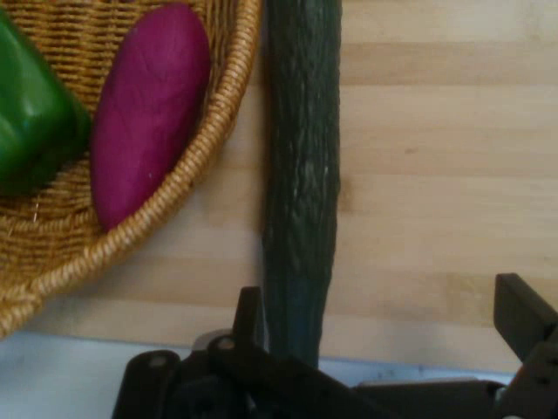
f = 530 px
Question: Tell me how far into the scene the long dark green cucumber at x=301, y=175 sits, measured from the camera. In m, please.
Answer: 0.25 m

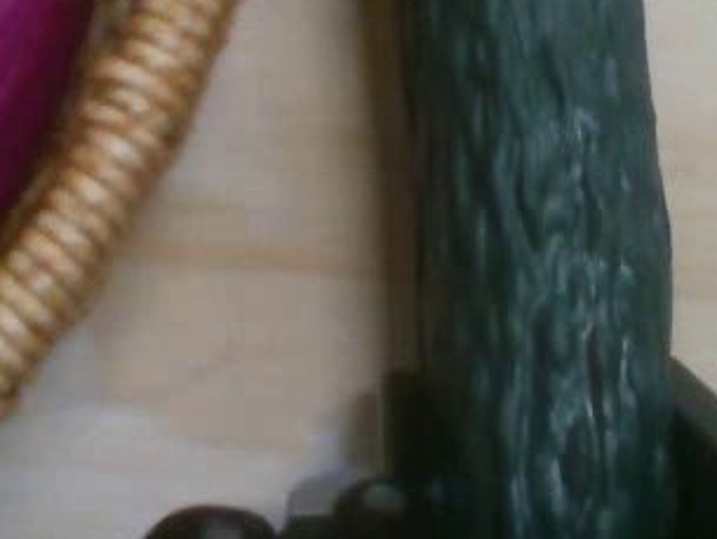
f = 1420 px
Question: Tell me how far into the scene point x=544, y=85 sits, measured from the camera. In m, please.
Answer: 0.17 m

